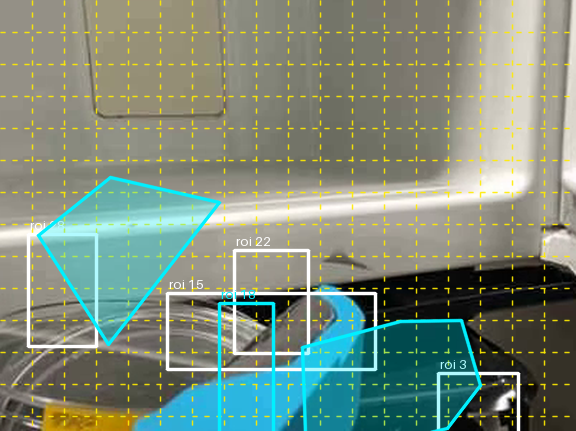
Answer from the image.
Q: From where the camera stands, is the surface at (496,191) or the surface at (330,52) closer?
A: The surface at (496,191) is nearer.
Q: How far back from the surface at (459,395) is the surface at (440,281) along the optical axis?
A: I'd say 42 mm.
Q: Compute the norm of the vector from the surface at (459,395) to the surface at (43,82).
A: Straight line: 378 mm.
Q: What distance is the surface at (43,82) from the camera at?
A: Roughly 489 mm.
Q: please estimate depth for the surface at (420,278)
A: Its depth is about 305 mm.
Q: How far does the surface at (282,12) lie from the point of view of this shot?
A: The camera is 531 mm from the surface at (282,12).
